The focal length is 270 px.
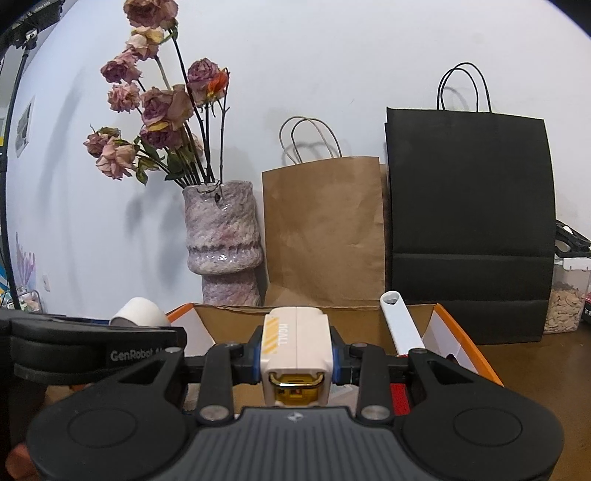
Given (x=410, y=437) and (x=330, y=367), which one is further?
(x=330, y=367)

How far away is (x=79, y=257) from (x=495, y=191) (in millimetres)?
1189

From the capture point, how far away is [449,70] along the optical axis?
32.1cm

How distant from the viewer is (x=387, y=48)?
361 millimetres

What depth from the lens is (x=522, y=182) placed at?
0.26 metres

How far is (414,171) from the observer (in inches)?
12.49

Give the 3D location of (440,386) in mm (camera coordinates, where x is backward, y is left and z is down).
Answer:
(-63, -40, 33)

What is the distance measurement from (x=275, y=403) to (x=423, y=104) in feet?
1.59

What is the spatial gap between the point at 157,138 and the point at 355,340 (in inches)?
15.39

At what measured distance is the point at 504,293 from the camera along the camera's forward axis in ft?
0.97

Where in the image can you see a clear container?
(567,303)

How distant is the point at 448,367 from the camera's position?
7.5 cm

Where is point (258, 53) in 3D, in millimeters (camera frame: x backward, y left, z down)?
(-436, 79, -441)

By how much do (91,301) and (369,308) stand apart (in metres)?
1.00

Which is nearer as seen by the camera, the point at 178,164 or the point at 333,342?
the point at 333,342

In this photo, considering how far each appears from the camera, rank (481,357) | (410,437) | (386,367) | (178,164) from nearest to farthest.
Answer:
(410,437) < (386,367) < (481,357) < (178,164)

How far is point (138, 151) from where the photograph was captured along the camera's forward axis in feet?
1.41

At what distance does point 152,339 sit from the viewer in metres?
0.11
